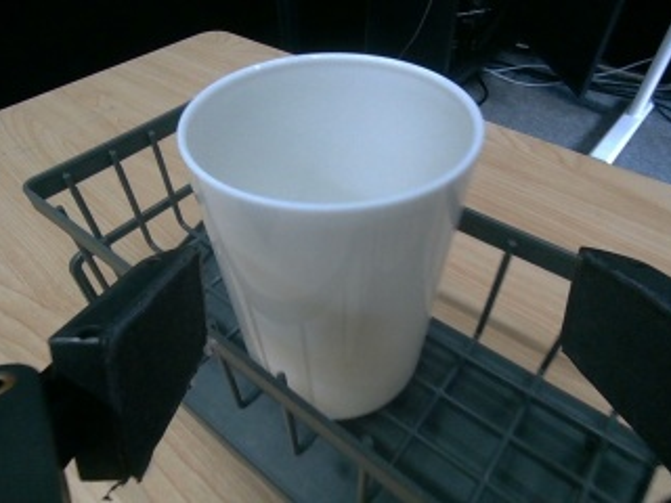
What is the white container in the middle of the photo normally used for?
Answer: It is normally used for holding drinks.
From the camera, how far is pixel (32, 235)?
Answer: 30.0 cm
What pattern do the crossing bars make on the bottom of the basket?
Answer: The bars form a grid of rectangular openings.
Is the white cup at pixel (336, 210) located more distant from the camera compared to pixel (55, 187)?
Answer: no
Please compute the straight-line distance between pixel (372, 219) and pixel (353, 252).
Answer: 1.0 cm
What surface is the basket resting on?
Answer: A light wood-grain tabletop
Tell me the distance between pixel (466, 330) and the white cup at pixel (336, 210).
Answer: 18.1 cm
